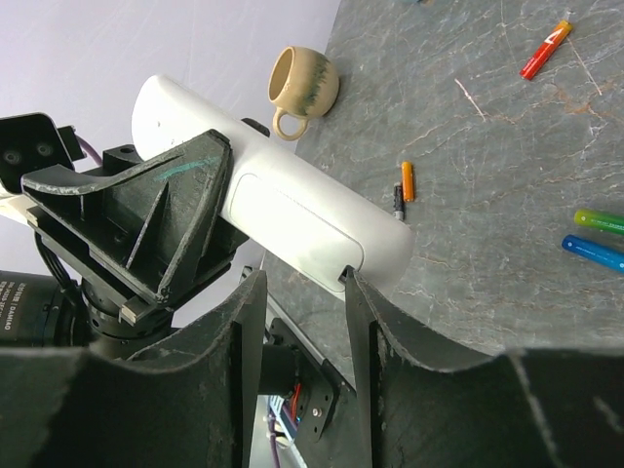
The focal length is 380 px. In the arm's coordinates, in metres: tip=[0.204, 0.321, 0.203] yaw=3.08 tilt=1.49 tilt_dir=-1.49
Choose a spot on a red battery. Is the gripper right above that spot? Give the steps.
Red battery: pixel (560, 33)
Where the gripper would land: (326, 286)
Offset right in the image ≈ 0.073 m
Offset up in the image ≈ 0.204 m
Image right, in the arm's axes = (cos(yaw), sin(yaw)) = (cos(3.08), sin(3.08)) = (-0.998, 0.062)
Image up, in the arm's axes = (-sin(yaw), cos(yaw)) = (-0.062, -0.998)
Move = offset right × image right + offset up × image up = 0.073 × (-0.998, 0.062) + 0.204 × (-0.062, -0.998) = (-0.086, -0.199) m
Target = tip + move = (0.204, 0.321) + (-0.086, -0.199) = (0.118, 0.122) m
Length of the move = √((-0.086)² + (-0.199)²) = 0.217 m
Lined up (within 0.02 m)? 0.217 ≥ 0.02, so no
